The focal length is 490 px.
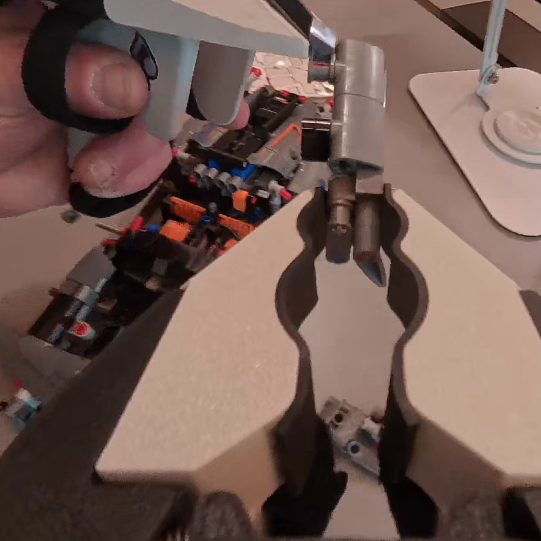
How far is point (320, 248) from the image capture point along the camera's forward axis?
128 mm

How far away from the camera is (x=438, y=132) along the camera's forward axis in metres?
0.43

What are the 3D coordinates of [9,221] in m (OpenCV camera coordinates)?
(-0.171, -0.035, 0.366)

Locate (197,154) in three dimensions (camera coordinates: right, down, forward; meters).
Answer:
(-0.044, -0.076, 0.327)

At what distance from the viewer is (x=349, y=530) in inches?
9.83

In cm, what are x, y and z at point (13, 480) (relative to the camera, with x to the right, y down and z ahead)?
(-3.1, 2.6, 7.0)

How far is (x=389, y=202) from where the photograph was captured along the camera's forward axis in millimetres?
119

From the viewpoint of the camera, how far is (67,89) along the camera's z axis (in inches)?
7.01

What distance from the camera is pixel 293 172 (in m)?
0.33

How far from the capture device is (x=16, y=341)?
27.5 cm

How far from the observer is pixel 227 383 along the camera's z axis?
0.257 ft

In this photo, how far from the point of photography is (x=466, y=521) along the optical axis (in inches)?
2.22
